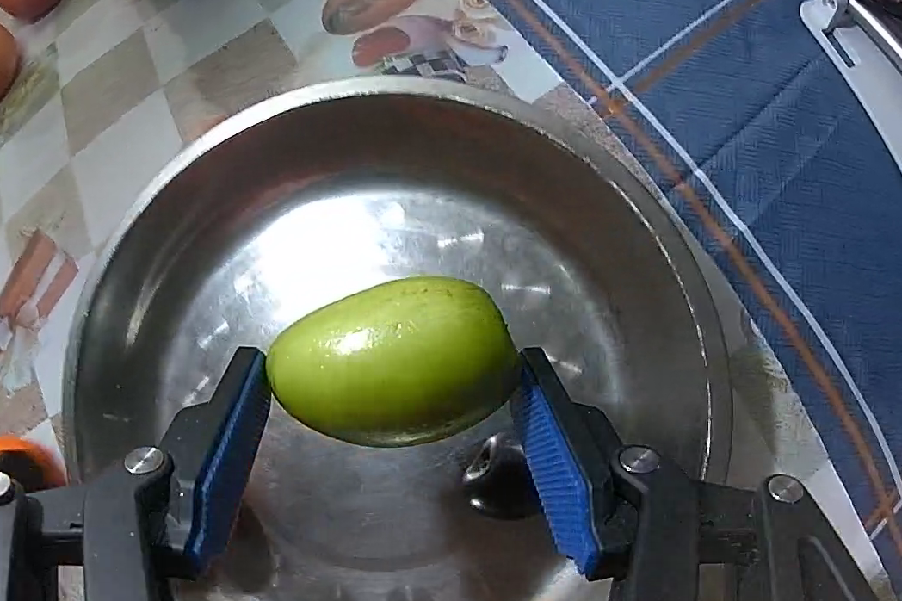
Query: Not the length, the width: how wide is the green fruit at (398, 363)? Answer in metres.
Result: 0.035 m
